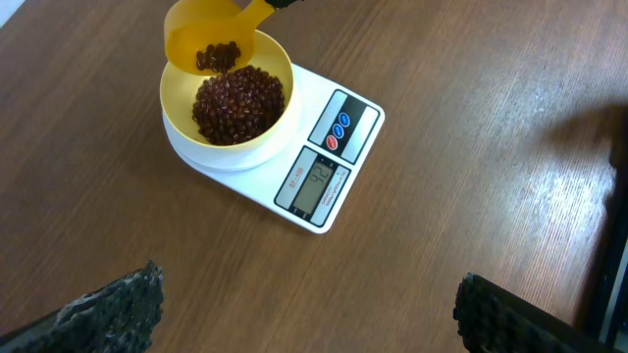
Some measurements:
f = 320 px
**Question:** How far ahead along the tool axis is the yellow scoop at pixel 203,23 from the TCP? Use cm.
**Answer:** 16.8 centimeters

**Question:** the move, not forward, that aims the claw at the yellow scoop at pixel 203,23? Use cm.
**Answer:** Left 7.5 centimeters; up 7.2 centimeters

**Question:** What's the left-right and up-down distance between where the gripper is pointing and the bowl at pixel 180,84? Use cm.
**Answer:** Left 12.8 centimeters; up 1.8 centimeters

**Question:** Which way, and how far, should the hand shift sideways to be centered on the scale at pixel 299,182? Use cm.
**Answer:** Left 1.5 centimeters

